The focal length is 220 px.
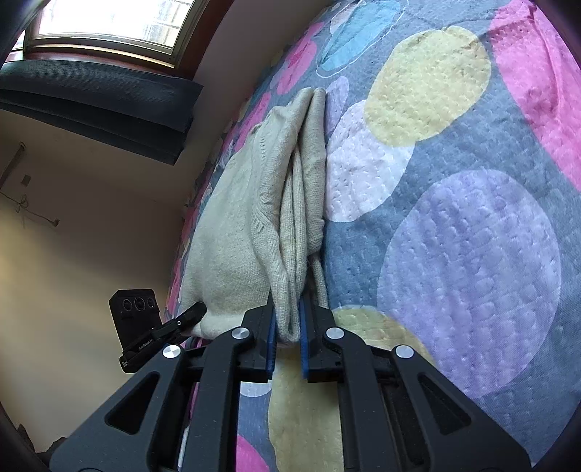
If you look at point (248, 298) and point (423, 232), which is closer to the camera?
point (423, 232)

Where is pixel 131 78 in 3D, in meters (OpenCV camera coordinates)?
(-0.546, -0.539, 0.475)

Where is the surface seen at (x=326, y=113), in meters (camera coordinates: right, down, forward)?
(0.033, -0.109, 0.177)

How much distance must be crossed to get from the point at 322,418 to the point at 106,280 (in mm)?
1427

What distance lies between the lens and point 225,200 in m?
0.247

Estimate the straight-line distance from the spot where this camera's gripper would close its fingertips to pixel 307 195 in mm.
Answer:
62

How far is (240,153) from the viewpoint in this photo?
322 millimetres

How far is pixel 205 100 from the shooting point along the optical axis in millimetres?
651

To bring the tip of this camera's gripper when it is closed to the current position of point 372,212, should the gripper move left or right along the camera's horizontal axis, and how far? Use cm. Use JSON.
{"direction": "right", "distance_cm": 3.9}

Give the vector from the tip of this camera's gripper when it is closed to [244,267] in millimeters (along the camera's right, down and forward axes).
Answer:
(-30, -16, 12)

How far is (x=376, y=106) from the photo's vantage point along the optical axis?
0.397 ft

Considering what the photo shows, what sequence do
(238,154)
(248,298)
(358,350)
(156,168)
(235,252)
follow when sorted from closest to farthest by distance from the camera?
(358,350), (248,298), (235,252), (238,154), (156,168)

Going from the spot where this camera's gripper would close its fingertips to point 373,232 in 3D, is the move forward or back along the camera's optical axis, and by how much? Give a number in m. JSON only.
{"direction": "back", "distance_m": 0.031}

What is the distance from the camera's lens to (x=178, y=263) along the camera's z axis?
828mm

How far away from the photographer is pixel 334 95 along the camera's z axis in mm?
173

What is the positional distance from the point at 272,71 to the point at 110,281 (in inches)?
52.61

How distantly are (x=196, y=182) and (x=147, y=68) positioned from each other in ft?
2.063

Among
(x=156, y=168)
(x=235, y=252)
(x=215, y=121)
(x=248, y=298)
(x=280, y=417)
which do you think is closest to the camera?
(x=280, y=417)

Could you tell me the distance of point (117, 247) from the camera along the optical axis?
1060 mm

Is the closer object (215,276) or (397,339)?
(397,339)

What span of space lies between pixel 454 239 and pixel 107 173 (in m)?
1.561

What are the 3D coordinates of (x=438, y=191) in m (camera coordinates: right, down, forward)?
(0.058, -0.017, 0.072)

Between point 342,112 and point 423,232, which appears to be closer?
point 423,232

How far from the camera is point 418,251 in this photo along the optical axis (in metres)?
0.075

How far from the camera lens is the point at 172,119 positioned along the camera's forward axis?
0.617m

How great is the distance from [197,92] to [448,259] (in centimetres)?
78.6
